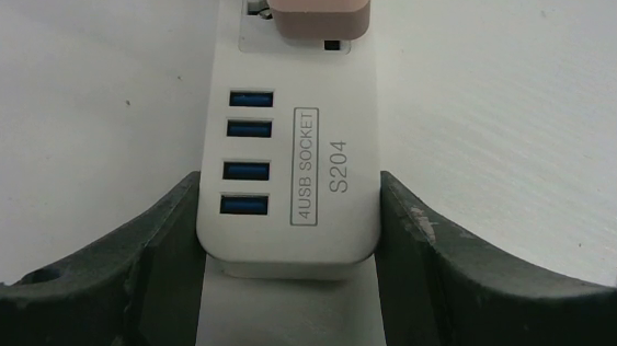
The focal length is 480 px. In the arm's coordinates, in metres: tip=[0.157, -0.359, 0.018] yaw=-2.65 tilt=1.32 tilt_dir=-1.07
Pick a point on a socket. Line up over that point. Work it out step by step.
Socket: at (292, 176)
Going straight down, the gripper lands at: (292, 182)
Error right in the picture ~ 0.001 m
Error up in the picture ~ -0.005 m
Picture right, in the arm's axes = (cos(yaw), sin(yaw)) = (cos(-2.65), sin(-2.65)) = (-0.882, -0.472)
Picture up, in the arm's axes = (-sin(yaw), cos(yaw)) = (0.472, -0.882)
Move = error right * picture right + error up * picture up = 0.001 * (-0.882, -0.472) + (-0.005) * (0.472, -0.882) = (-0.003, 0.004) m
New position = tip + move = (0.157, -0.359) + (-0.003, 0.004) = (0.154, -0.355) m
Length of the move = sqrt((-0.003)**2 + 0.004**2) = 0.005 m
Lined up before moving (within 0.02 m)? 0.005 < 0.02, so yes
